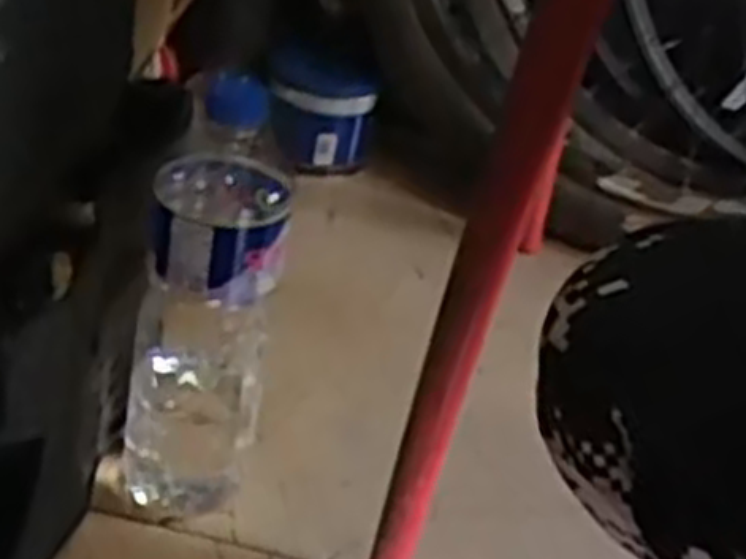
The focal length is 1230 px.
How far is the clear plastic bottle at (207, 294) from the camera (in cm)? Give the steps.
Edges: (236, 73), (185, 518)
True span: about 26.2 cm
Span in pixels = sqrt((236 - 185)^2 + (518 - 73)^2) = 448 px
Depth = focal length * true span / span in pixels = 1230 * 26.2 / 448 = 71.9 cm
